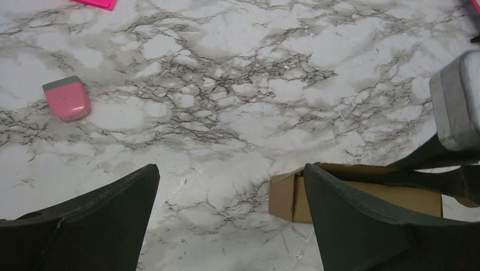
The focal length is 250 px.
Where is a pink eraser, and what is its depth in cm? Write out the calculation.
Position in the image: (65, 92)
Endpoints: (61, 80), (75, 120)
Size in pixels = √((75 − 61)² + (120 − 80)²) = 42 px
Actual size ≈ 5.6 cm
Distance = focal length × actual size / size in pixels = 250 × 5.6 / 42 = 33.3 cm
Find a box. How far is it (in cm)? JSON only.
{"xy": [417, 200], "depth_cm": 27.5}
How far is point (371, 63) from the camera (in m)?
0.43
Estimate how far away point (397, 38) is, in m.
0.46
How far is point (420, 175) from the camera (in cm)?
20.4
